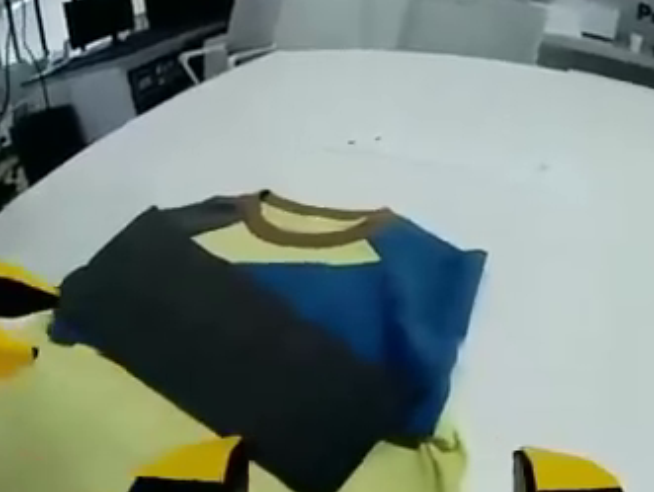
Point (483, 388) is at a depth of 9 inches.
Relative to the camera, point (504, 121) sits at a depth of 21 inches.
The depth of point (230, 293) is 12 inches.
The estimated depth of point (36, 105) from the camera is 86 inches.
